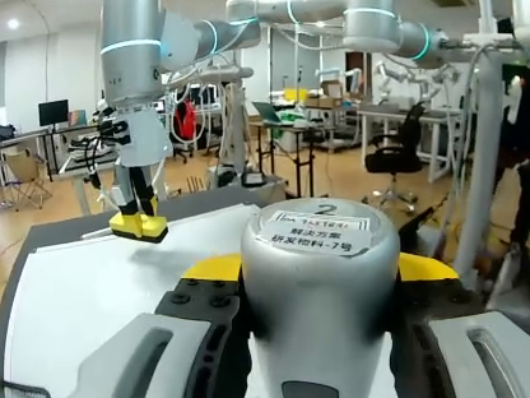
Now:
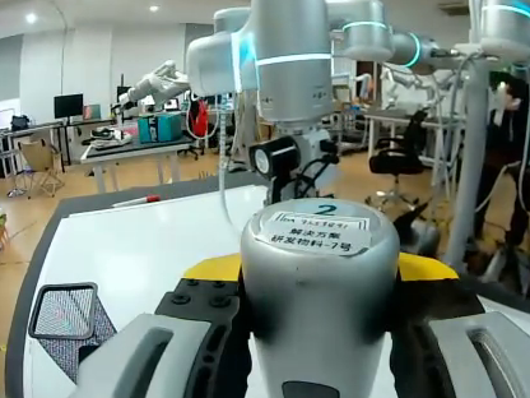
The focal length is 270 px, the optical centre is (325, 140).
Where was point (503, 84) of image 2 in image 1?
[518, 78]
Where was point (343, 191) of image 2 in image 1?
[337, 191]
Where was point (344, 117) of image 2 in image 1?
[335, 114]
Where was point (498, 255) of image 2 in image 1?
[509, 259]
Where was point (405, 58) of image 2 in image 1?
[414, 49]
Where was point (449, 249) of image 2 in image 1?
[459, 254]
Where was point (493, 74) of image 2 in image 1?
[506, 67]
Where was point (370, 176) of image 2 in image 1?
[365, 175]
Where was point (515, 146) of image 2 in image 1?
[527, 143]
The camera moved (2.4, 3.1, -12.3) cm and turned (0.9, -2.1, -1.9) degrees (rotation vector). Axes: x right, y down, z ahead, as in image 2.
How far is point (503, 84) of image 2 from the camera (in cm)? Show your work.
In image 1: (518, 78)
Lens distortion: too large to triangulate
Estimated depth: about 83.2 cm
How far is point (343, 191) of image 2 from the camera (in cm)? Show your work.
In image 1: (337, 191)
Lens distortion: small
Without the rotation = (337, 191) rotated by (-0.9, 2.1, 1.9) degrees = (345, 196)
Shift in y = 196 - 191 = 5 px, too small to triangulate
Estimated depth: about 286.2 cm
